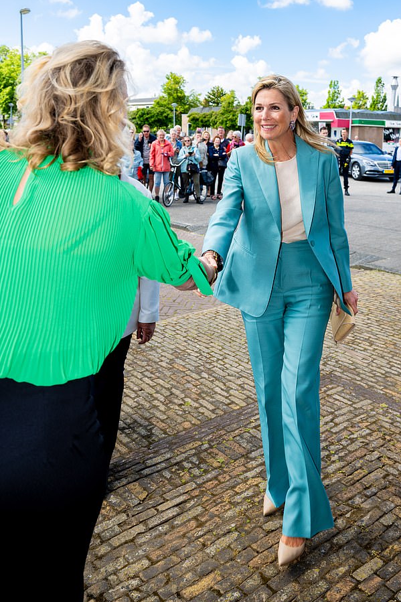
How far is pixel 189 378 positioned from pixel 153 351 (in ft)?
2.40

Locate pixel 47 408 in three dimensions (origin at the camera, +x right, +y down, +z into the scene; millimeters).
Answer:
(-362, 255, 1469)

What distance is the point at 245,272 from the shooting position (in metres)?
3.10

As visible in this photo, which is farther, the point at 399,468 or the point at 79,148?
the point at 399,468

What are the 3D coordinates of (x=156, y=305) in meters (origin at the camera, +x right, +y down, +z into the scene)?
(-0.23, 0.03, 3.35)

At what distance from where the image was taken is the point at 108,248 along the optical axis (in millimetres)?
1536

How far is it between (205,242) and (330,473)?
1.65 m

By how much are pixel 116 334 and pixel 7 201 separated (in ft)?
1.44

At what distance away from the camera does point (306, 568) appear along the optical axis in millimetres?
2847

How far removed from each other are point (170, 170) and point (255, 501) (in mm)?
13672

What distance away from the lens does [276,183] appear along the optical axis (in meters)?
2.99

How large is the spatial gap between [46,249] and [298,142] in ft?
6.35

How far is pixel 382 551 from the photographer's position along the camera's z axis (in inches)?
117

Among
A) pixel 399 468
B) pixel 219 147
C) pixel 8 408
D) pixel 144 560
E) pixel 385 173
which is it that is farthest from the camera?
pixel 385 173

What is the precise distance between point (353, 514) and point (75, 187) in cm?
249

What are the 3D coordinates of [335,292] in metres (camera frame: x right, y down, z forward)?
(0.68, -0.04, 3.11)

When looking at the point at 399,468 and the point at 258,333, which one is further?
the point at 399,468

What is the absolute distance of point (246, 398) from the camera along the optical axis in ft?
15.5

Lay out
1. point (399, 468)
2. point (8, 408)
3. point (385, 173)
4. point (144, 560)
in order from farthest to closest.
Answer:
point (385, 173) > point (399, 468) > point (144, 560) > point (8, 408)

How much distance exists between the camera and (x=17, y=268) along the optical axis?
1.46 meters

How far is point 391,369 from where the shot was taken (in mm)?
5371

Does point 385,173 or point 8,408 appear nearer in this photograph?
point 8,408

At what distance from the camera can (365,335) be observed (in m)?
6.30
